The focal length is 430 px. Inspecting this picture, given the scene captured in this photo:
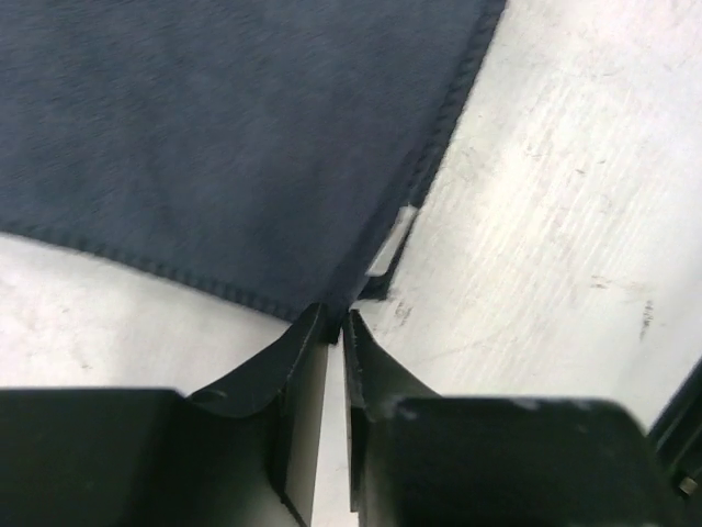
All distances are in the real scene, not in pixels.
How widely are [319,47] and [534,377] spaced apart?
153 millimetres

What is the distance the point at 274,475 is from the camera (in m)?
0.062

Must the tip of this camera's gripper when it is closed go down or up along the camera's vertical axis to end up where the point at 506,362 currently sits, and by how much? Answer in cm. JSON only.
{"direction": "down", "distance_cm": 2.2}

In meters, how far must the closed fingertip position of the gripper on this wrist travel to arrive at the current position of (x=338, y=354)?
0.026

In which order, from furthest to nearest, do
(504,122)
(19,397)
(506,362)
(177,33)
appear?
(506,362), (504,122), (177,33), (19,397)

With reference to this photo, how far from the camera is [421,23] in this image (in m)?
0.133

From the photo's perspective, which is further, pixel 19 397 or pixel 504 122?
pixel 504 122

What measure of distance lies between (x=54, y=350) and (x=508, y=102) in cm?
18.5

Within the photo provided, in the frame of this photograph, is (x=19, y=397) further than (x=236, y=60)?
No

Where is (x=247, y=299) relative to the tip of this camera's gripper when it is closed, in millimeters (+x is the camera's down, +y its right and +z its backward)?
(-6, -32, -8)

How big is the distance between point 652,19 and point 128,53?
0.170m

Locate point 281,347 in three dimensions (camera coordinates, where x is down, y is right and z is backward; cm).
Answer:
(1.9, -1.6, -10.5)

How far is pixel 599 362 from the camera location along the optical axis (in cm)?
18.4

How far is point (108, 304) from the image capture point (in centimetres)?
15.3

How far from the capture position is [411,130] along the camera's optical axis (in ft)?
0.477

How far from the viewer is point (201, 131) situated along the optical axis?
0.139 metres

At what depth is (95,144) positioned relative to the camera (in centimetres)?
13.7

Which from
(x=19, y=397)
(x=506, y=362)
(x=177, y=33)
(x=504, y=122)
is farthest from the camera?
(x=506, y=362)

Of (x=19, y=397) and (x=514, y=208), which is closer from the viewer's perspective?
(x=19, y=397)

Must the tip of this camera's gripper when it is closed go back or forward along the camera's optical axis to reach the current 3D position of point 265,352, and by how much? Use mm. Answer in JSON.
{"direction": "back", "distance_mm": 49}

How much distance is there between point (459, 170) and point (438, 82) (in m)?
0.030

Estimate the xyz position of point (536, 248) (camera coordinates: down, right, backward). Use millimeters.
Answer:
(-8, 72, -164)

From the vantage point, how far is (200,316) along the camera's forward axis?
15.8 cm

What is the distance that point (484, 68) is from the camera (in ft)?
0.467

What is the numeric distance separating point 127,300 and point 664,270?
0.685 ft

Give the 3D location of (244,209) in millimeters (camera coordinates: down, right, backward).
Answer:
(-20, -36, -147)

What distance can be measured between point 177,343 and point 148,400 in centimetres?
13.7
